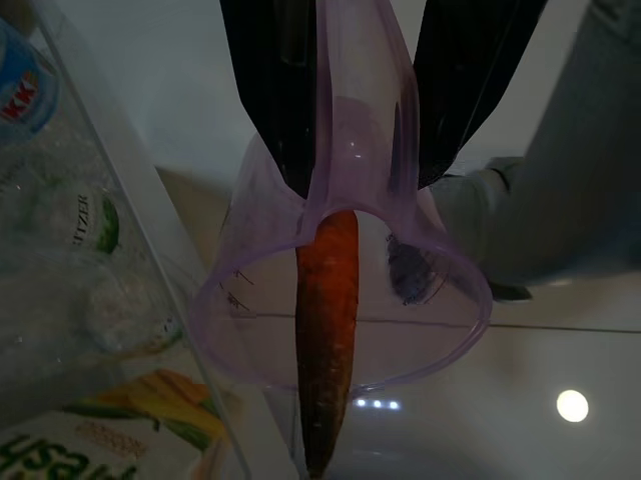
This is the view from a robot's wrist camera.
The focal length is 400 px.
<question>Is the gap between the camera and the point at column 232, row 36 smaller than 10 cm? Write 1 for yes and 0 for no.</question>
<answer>1</answer>
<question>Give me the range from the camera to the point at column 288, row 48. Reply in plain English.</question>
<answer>Maybe 6.6 cm.</answer>
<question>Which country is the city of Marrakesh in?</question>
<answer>Marrakesh is in Morocco.</answer>
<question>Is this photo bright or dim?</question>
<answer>Dim and rather dark</answer>
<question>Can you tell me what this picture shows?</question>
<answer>A gripper with black parts and see-through purple fingers is at an orange carrot, with a clear-sided compartment of bottles and packages on the left and a pale surface behind.</answer>
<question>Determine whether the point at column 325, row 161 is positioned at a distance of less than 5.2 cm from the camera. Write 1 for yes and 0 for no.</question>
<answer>0</answer>
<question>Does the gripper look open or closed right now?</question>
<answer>It looks mostly closed</answer>
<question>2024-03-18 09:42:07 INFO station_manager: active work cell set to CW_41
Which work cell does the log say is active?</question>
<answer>The active work cell is CW_41.</answer>
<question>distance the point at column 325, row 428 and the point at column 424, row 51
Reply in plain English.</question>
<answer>They're about 7.9 cm apart.</answer>
